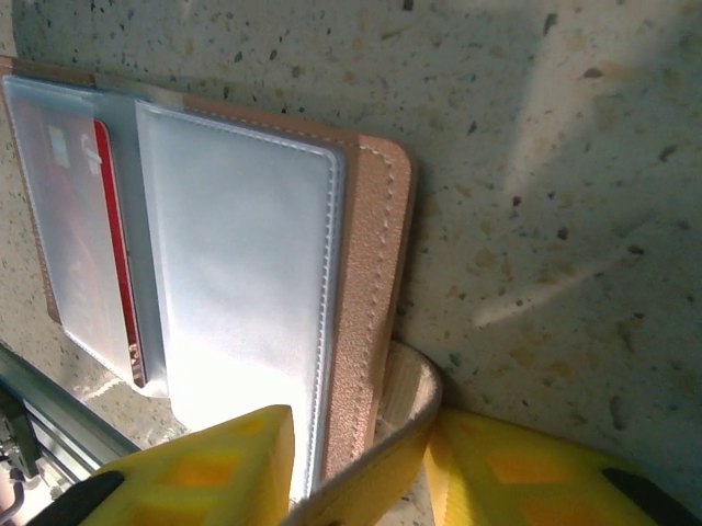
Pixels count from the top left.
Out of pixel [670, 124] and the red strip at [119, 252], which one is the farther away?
the red strip at [119, 252]
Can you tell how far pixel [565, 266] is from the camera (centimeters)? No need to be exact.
7 cm
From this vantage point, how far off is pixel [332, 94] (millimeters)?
80 mm
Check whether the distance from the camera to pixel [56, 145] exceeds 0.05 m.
yes
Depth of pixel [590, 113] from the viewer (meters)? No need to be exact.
0.06 m
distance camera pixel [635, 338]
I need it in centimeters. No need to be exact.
6 cm
